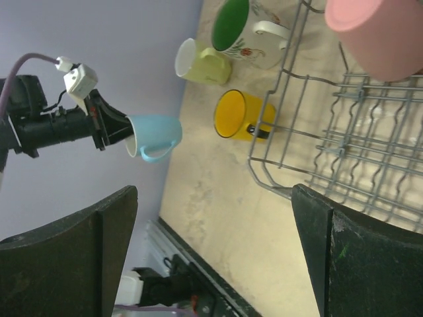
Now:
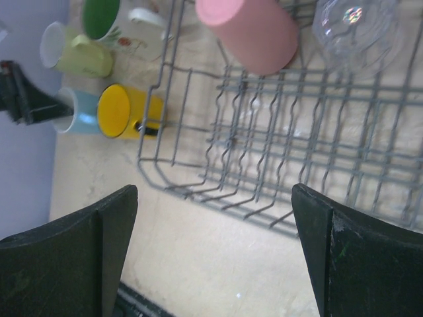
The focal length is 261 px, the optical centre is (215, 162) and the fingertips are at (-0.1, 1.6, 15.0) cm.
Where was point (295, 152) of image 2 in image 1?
[421, 166]
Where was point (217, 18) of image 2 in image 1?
[347, 23]
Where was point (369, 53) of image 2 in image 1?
out of view
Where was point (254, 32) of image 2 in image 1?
[387, 35]
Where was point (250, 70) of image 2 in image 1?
[374, 77]
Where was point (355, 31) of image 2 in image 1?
out of view
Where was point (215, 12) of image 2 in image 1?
[345, 17]
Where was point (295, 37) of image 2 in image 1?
out of view
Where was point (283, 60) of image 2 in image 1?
[418, 65]
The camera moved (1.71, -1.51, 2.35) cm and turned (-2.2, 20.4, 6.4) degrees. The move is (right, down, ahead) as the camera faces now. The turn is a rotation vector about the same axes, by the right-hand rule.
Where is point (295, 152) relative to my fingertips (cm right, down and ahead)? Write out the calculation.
Same point in image 1: (421, 166)
Lens distortion: small
Without the rotation = (421, 166) rotated by (2.2, -20.4, -6.4) degrees = (298, 142)
Disparity in y = 142 − 152 = -10 px
Pixels from centre = 142 − 162 = -20 px
Depth = (focal length × move down − pixels from centre × move ahead) / disparity = (261 × (-1.51) − (-20) × 2.35) / (-10) = (-394.11 − (-47)) / (-10) = -347.11 / (-10) = 34.7 cm
Right of the camera = (x − centre x) × depth / focal length = (295 − 215) × 34.7 / 261 = 10.6 cm
Down from the camera = (y − centre y) × depth / focal length = (152 − 162) × 34.7 / 261 = -1.3 cm
Offset = (right, down, depth) − fingertips = (10.6, -1.3, 34.7) − (-0.1, 1.6, 15.0) = (10.7, -2.9, 19.7) cm
Is that point where the fingertips would close? no
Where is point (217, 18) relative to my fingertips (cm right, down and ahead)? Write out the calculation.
Same point in image 1: (347, 23)
Lens distortion: small, but the point shifts too little to triangulate reliably
Depth by eye ≈ 25.2 cm
Right of the camera ≈ 0.2 cm
Down from the camera ≈ -14.1 cm
Offset = (right, down, depth) − fingertips = (0.2, -14.1, 25.2) − (-0.1, 1.6, 15.0) = (0.3, -15.7, 10.2) cm
Is that point where the fingertips would close? no
